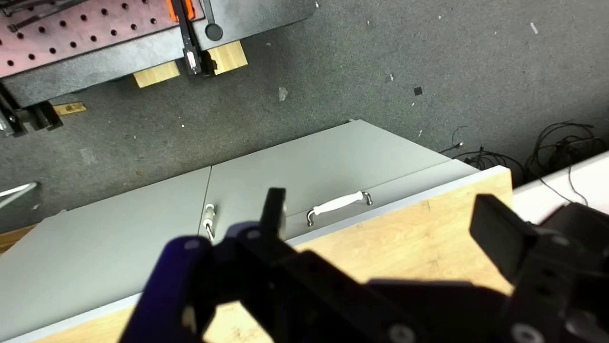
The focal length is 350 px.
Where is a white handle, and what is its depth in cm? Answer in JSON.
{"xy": [339, 203], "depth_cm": 75.2}
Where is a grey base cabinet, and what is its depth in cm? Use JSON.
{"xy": [323, 162], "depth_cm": 107.2}
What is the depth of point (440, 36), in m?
1.461
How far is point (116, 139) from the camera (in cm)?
134.6
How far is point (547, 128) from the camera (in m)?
1.702
